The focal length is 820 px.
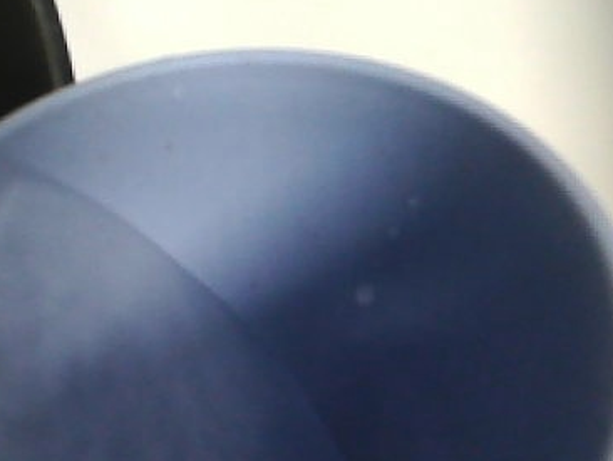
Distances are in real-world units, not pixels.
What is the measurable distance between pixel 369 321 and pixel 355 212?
1.9 centimetres

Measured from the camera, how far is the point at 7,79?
17.4cm

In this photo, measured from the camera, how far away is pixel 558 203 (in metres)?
0.108

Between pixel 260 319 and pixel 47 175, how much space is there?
1.95 inches

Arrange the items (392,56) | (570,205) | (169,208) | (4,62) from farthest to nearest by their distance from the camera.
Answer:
(392,56), (4,62), (169,208), (570,205)

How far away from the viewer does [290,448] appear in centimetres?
14.6

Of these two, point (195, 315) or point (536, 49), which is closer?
point (195, 315)

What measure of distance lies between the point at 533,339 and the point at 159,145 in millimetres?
59

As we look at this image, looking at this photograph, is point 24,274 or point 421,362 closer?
point 24,274

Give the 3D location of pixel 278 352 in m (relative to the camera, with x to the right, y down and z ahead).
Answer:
(-0.005, 0.022, 0.149)

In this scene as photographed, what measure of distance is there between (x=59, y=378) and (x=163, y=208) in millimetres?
30

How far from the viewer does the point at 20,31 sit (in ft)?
0.557

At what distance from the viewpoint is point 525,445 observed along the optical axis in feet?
0.329

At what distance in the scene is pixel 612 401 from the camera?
0.089 metres

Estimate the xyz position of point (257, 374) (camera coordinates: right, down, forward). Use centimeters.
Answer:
(-0.9, 2.6, 14.8)

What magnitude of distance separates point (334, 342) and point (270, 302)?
1.3 centimetres

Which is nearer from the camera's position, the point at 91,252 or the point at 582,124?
the point at 91,252

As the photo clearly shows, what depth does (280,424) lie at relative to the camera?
0.147 meters

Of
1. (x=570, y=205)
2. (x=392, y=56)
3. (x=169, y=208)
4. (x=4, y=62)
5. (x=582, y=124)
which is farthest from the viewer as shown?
(x=392, y=56)

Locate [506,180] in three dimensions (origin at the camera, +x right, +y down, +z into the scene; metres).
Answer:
(0.027, -0.007, 0.114)

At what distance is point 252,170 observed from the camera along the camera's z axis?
0.129m

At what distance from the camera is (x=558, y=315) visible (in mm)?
104
